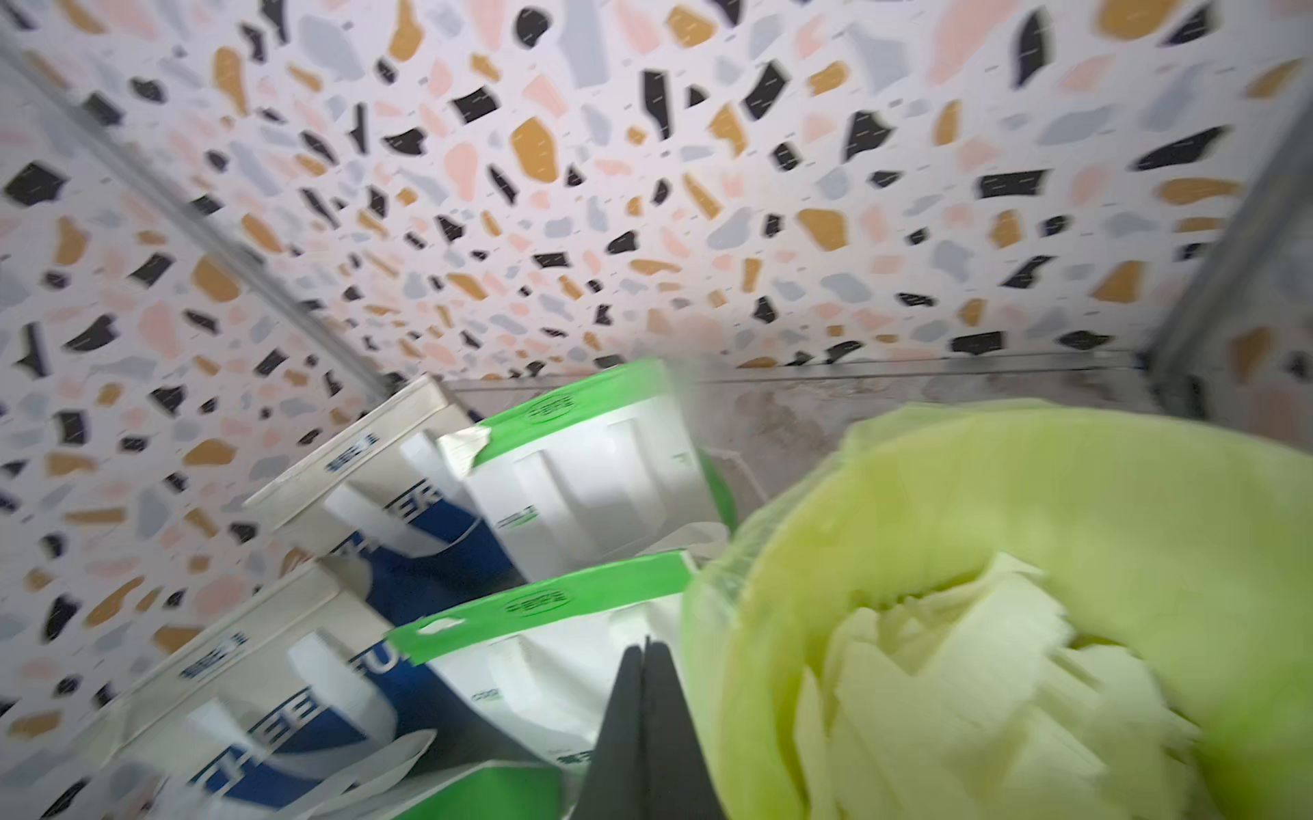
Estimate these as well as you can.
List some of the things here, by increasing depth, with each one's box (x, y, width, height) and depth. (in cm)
yellow-green plastic bag: [684, 400, 629, 420]; 20.3 cm
white paper piece: [990, 709, 138, 111]; 23.7 cm
white paper piece: [793, 666, 46, 154]; 23.9 cm
white paper piece: [1067, 645, 118, 175]; 26.4 cm
white paper piece: [918, 575, 156, 160]; 27.0 cm
white paper piece: [836, 642, 147, 178]; 27.1 cm
green and white bag: [387, 551, 308, 222]; 28.8 cm
white paper piece: [821, 607, 58, 118]; 28.8 cm
white paper piece: [437, 424, 54, 57]; 36.7 cm
green and white bag: [412, 359, 325, 222]; 38.2 cm
blue and white bag: [75, 562, 407, 258]; 38.2 cm
blue and white bag: [246, 375, 266, 249]; 47.6 cm

